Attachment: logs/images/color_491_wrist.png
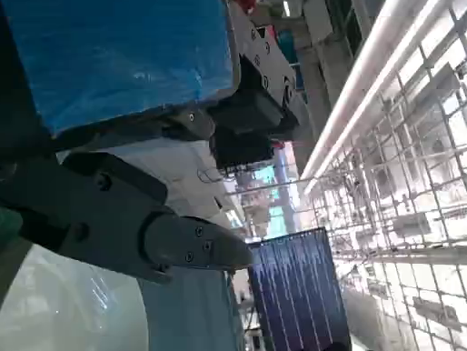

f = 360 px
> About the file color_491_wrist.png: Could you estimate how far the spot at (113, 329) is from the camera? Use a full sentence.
Measured from the camera, the spot at (113, 329) is 0.42 m away.
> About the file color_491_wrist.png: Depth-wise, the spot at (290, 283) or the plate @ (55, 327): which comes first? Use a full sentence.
Comparing how far the spot at (290, 283) and the plate @ (55, 327) are from the camera, the nearer is the plate @ (55, 327).
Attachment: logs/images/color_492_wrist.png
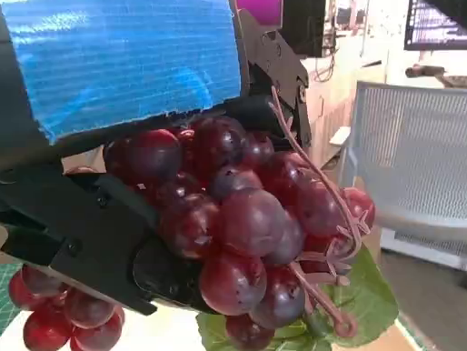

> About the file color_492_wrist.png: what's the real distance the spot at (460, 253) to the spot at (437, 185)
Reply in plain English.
Straight-line distance, the spot at (460, 253) to the spot at (437, 185): 0.94 m.
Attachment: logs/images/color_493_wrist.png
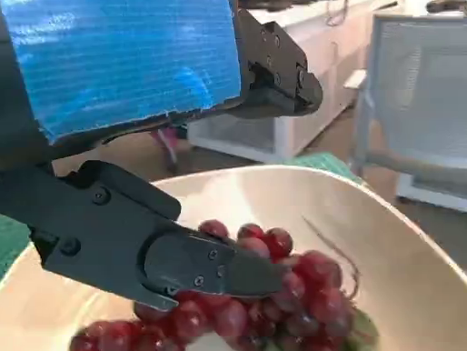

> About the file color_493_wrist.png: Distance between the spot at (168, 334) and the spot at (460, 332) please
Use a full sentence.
Measured in 3D, the distance from the spot at (168, 334) to the spot at (460, 332) is 0.14 m.
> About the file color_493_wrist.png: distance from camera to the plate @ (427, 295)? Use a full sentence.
The photo places the plate @ (427, 295) at a depth of 0.19 m.
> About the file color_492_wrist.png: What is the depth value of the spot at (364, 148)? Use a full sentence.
From where the picture was taken, the spot at (364, 148) is about 1.05 m away.
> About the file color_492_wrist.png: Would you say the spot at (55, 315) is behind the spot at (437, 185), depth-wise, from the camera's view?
No
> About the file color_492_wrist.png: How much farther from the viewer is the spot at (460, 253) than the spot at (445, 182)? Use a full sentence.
Along the optical axis, the spot at (460, 253) is offset behind the spot at (445, 182) by 0.71 m.
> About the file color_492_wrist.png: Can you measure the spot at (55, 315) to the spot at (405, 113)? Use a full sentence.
As the crow flies, the spot at (55, 315) to the spot at (405, 113) is 1.03 m.
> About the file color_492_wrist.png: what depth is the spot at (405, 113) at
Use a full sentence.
Measured from the camera, the spot at (405, 113) is 0.96 m away.
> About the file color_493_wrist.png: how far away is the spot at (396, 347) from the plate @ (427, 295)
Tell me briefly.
Straight-line distance, the plate @ (427, 295) to the spot at (396, 347): 0.03 m.
